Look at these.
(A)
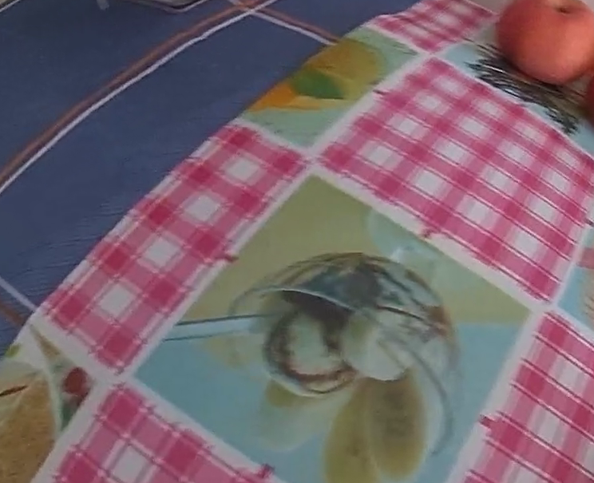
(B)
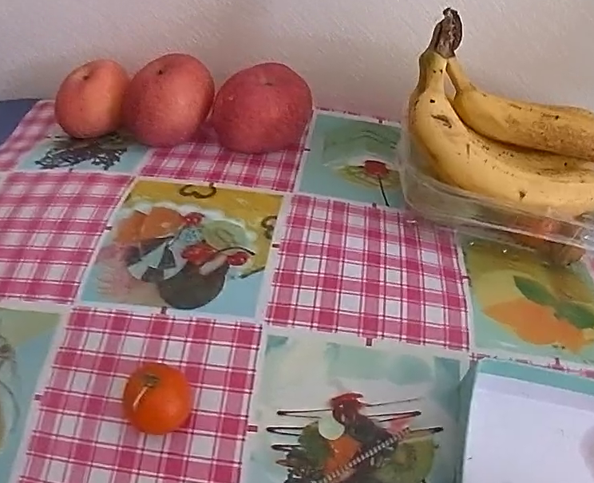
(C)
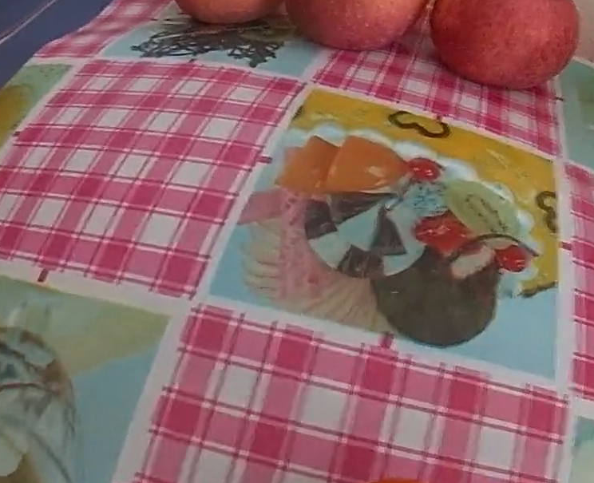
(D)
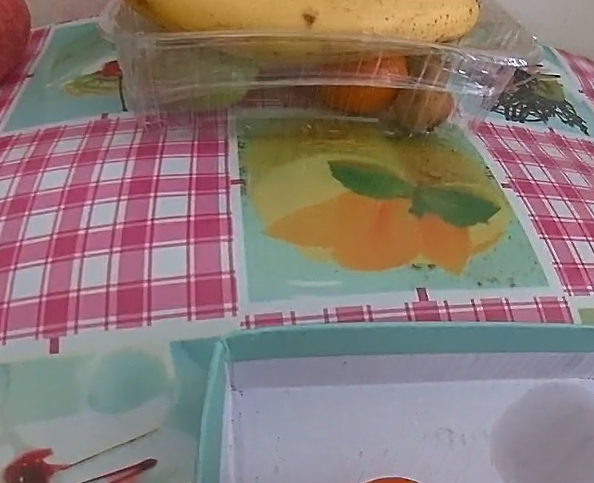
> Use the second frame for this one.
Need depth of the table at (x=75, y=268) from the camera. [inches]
Approximately 12 inches
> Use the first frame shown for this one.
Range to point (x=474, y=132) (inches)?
Approximately 9 inches
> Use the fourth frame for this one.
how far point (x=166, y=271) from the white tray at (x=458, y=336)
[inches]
Approximately 4 inches
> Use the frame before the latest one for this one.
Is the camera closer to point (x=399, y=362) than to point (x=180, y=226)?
Yes
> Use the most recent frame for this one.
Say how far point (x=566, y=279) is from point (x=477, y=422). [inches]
Approximately 3 inches
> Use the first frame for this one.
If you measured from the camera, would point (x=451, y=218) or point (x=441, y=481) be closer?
Point (x=441, y=481)
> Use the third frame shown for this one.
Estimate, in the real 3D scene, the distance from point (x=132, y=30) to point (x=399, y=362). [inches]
Approximately 9 inches
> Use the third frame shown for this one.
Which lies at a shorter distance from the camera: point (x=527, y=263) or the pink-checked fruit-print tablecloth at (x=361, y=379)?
The pink-checked fruit-print tablecloth at (x=361, y=379)
